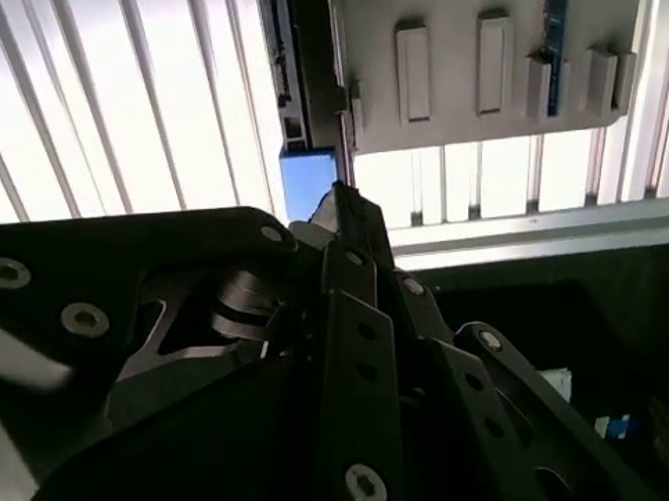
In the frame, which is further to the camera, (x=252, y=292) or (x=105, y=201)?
(x=105, y=201)

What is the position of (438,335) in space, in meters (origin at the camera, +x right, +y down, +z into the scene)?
(0.022, 0.018, 0.119)

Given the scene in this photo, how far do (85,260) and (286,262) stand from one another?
43 millimetres

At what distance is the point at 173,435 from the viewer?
6.9 cm

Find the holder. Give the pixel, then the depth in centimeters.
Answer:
(479,14), 30.9 centimeters

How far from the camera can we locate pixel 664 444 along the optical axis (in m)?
1.138

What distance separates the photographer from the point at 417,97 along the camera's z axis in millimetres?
327

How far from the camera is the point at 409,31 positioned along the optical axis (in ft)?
1.001

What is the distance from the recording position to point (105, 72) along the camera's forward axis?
332 mm

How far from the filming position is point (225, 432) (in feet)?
0.239

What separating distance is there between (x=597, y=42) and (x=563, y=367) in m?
0.865

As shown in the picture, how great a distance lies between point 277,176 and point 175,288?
27.5cm

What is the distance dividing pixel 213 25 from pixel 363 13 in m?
0.088

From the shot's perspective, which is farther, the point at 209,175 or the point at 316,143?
the point at 209,175

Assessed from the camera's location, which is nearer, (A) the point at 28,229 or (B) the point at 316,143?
(A) the point at 28,229

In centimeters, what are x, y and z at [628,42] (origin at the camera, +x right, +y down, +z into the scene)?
(16.7, -11.9, 31.9)

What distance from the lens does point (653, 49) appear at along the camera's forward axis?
0.329 metres

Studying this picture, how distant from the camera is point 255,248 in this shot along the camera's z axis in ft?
0.363
